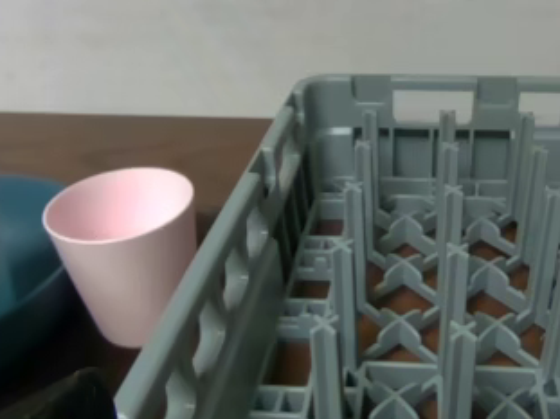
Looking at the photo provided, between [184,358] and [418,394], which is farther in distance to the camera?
[418,394]

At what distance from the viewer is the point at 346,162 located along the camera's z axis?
447 mm

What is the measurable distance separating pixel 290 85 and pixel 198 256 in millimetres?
390

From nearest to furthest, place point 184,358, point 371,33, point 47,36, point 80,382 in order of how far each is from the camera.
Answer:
1. point 80,382
2. point 184,358
3. point 371,33
4. point 47,36

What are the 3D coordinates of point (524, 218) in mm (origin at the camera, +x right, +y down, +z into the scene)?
(165, 6, 373)

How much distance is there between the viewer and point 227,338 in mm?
265

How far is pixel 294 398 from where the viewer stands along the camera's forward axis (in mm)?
287

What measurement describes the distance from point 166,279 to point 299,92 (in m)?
0.166

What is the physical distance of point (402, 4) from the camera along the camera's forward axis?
54.0 cm

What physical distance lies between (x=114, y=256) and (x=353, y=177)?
20.6 centimetres

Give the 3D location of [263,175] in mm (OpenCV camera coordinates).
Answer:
(-8, -19, 329)

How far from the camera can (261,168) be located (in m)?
0.328

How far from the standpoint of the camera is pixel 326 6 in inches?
22.08

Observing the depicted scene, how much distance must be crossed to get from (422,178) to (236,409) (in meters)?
0.234

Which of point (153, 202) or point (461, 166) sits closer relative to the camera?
point (153, 202)

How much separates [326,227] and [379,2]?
24.7 centimetres

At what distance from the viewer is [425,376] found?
29.2cm

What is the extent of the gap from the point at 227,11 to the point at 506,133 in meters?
0.311

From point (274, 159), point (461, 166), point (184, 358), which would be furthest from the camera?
point (461, 166)

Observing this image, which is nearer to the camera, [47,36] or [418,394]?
[418,394]

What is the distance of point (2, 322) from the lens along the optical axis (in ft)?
1.042

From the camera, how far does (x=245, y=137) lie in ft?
1.960

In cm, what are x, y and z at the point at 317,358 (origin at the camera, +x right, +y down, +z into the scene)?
(1.6, 6.1, 24.2)
